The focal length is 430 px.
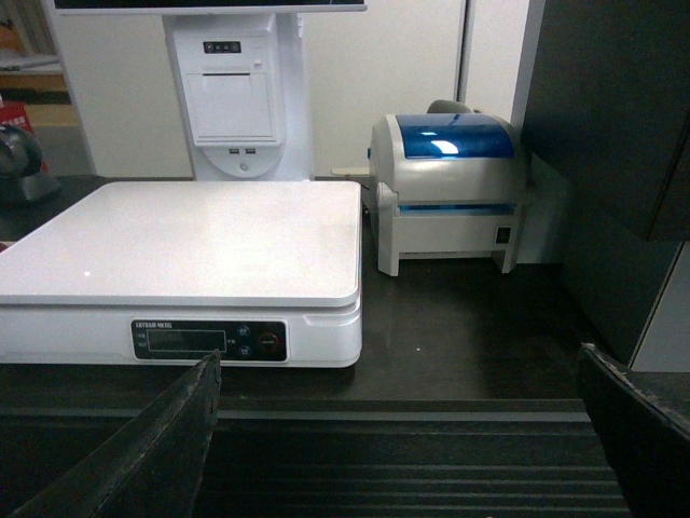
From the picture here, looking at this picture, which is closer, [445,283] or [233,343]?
[233,343]

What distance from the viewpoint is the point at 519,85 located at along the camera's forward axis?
513 millimetres

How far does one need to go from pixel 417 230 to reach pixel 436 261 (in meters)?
0.08

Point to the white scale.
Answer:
(184, 231)

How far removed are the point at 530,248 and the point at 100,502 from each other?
56.1cm

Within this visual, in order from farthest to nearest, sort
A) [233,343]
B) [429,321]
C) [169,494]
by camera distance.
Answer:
[429,321] → [233,343] → [169,494]

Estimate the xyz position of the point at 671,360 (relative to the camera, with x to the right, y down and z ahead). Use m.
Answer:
(0.283, 0.082, 0.391)

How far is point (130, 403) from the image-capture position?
0.37 meters

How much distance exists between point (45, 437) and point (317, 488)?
24.5 centimetres

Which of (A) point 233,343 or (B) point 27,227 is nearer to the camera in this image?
(A) point 233,343

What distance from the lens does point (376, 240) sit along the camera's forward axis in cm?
56.0

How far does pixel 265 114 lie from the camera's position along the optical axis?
586 millimetres

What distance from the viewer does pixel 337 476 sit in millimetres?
409

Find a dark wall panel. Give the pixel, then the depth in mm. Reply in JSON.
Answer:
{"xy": [615, 162], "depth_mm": 311}

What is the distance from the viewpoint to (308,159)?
0.68 metres

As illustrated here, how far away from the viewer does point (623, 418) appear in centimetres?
8.2

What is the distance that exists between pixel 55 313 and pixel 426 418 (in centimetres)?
32.9

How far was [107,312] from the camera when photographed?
364 mm

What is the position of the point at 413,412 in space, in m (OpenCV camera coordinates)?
(0.052, 0.126, 0.384)
